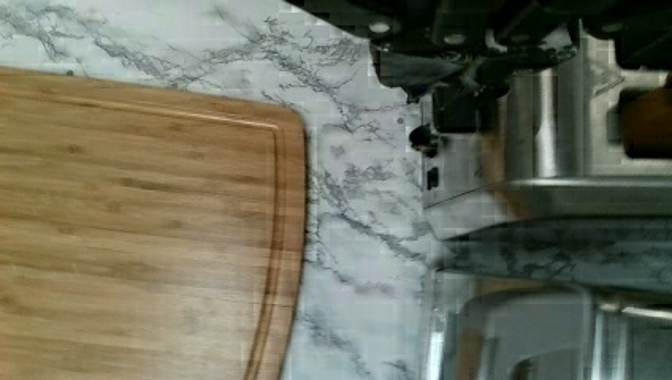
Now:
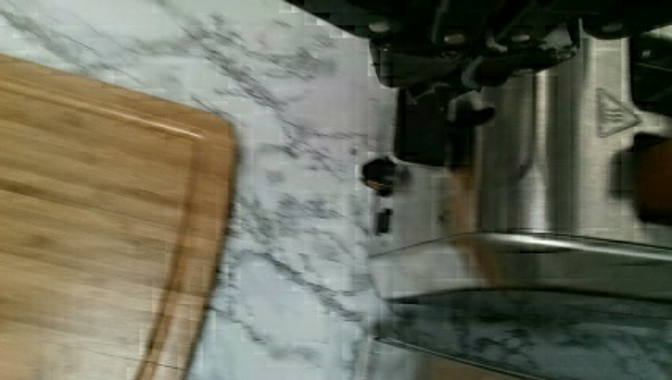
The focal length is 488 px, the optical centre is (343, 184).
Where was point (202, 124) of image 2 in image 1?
[276, 116]
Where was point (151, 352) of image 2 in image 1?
[268, 296]
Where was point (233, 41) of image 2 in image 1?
[286, 40]
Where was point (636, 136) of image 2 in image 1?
[621, 93]
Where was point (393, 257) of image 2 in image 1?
[444, 206]
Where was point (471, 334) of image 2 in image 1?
[519, 262]
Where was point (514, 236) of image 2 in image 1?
[533, 181]
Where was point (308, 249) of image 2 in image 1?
[374, 207]
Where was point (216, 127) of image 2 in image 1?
[286, 117]
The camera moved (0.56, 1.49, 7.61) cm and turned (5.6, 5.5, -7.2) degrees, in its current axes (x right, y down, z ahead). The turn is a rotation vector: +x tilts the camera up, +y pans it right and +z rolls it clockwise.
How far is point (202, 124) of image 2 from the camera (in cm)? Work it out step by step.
Same point in image 1: (276, 116)
Lens distortion: small
Corrected for the turn = (276, 116) rotated by (-5.6, -5.5, 7.2) degrees = (235, 152)
Shift in x = 235 - 202 = 33 px
Pixels from centre = 235 - 343 = -108 px
Depth = (focal length · move right - pixels from centre · move ahead) / shift = (488 · 0.56 - (-108) · 7.61) / 33 = (273.28 - (-821.88)) / 33 = 1095.16 / 33 = 33.2 cm
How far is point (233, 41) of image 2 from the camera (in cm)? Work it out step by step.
Same point in image 1: (286, 40)
Lens distortion: small
Corrected for the turn = (286, 40) rotated by (-5.6, -5.5, 7.2) degrees = (255, 80)
Shift in y = 80 - 41 = 39 px
Pixels from centre = 80 - 184 = -104 px
Depth = (focal length · move down - pixels from centre · move ahead) / shift = (488 · 1.49 - (-104) · 7.61) / 39 = (727.12 - (-791.44)) / 39 = 1518.56 / 39 = 38.9 cm
